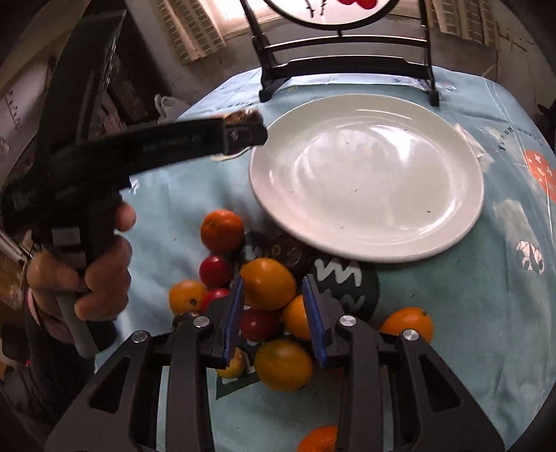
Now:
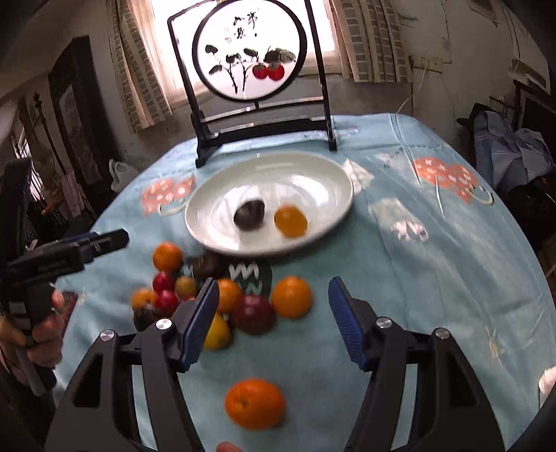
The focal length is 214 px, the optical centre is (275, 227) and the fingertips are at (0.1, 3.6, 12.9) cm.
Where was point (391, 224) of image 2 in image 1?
[517, 241]
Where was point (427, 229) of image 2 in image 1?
[543, 258]
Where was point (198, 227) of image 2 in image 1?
[267, 188]
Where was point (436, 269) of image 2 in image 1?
[543, 317]
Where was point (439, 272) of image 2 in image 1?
[544, 322]
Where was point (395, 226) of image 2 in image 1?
[521, 245]
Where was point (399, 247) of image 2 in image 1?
[520, 276]
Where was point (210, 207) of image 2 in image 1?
[285, 160]
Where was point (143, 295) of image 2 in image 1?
[186, 292]
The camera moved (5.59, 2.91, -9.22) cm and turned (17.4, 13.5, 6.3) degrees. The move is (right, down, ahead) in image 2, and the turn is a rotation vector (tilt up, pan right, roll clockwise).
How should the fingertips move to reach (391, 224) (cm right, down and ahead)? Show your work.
In image 1: (517, 241)
Lens distortion: too large to triangulate
Depth by eye: about 23.4 cm
Right of the camera: about 14.2 cm
Down from the camera: about -0.3 cm
From the fingertips = (right, down, depth) - fingertips = (14.2, -0.3, 23.4) - (0.1, 3.6, 12.9) = (14.1, -3.9, 10.5) cm
Between the fingers? no
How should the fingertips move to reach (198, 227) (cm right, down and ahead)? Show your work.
In image 1: (267, 188)
Lens distortion: small
Corrected for the turn = (267, 188) rotated by (-17.4, -13.5, -6.3) degrees = (214, 258)
Disparity in y = 258 - 227 = 31 px
Pixels from centre = 258 - 227 = 31 px
Depth = (focal length * move down - pixels from centre * move ahead) / disparity = (214 * 2.91 - 31 * (-9.22)) / 31 = (622.74 - (-285.82)) / 31 = 908.56 / 31 = 29.3 cm
Right of the camera: about -11.1 cm
Down from the camera: about 0.1 cm
From the fingertips = (right, down, depth) - fingertips = (-11.1, 0.1, 29.3) - (0.1, 3.6, 12.9) = (-11.2, -3.5, 16.4) cm
Between the fingers? no
